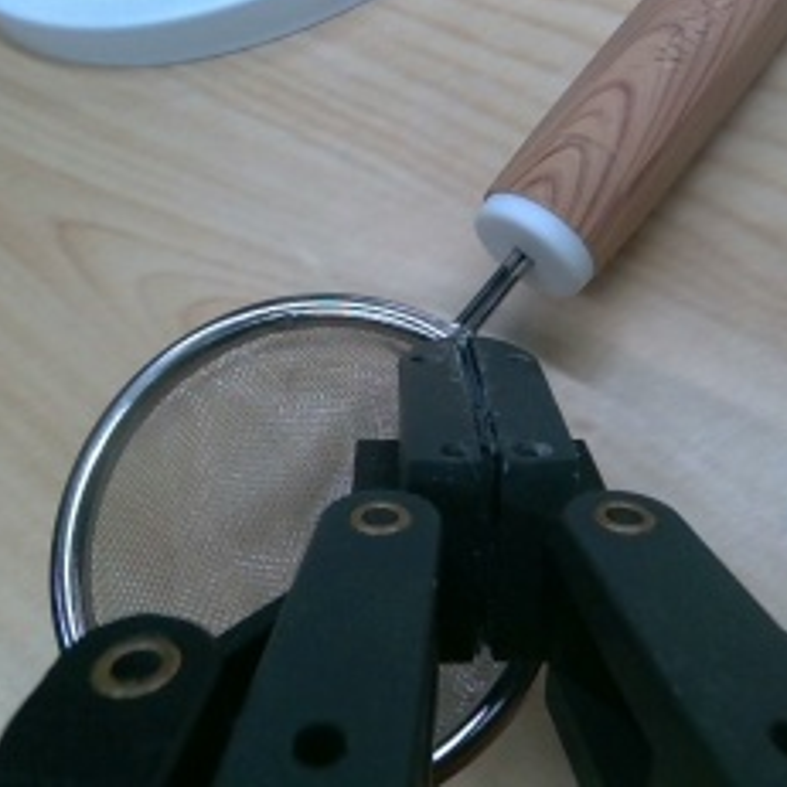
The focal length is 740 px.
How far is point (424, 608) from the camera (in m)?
0.06
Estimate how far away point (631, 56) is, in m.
0.12
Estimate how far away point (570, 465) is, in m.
0.08
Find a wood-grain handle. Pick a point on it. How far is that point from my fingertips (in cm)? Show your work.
Where the fingertips would meet: at (475, 420), depth ~ 11.2 cm
Wood-grain handle: at (649, 86), depth ~ 11.9 cm
Forward = object depth - fingertip depth = 11.9 - 11.2 = 0.7 cm
Right of the fingertips ~ 2.9 cm
Down from the fingertips ~ -5.3 cm
Distance = sqrt(forward**2 + right**2 + down**2) = sqrt(0.7**2 + 2.9**2 + (-5.3)**2) = 6.1 cm
